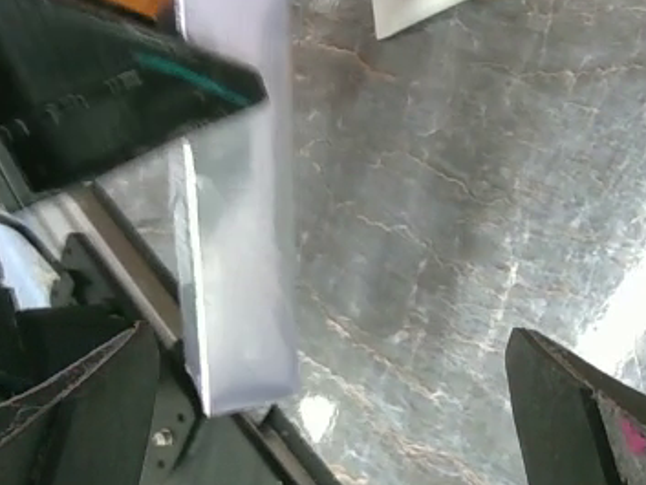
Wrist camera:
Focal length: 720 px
### From where this photo was taken, how far away is the surface at column 196, row 260, in cm?
25.1 cm

### Of the two, the surface at column 218, row 396 and the surface at column 394, row 183, which one is farther back?
the surface at column 394, row 183

### How far is the surface at column 216, row 328 from me, looking through this camera, in cm?
25.8 cm

### Taking depth into account, what's the distance between the surface at column 595, row 473 and the surface at column 469, row 2, in cm?
24.6 cm

### Let me know the depth of the surface at column 595, row 473. Report lengths in cm.
9.9 cm

### Looking at this photo, is the surface at column 469, row 2 farther from the camera than the surface at column 601, row 105?
yes

### Can you estimate how far the surface at column 601, row 105 is from the surface at column 216, row 328, in cm?
16.3 cm

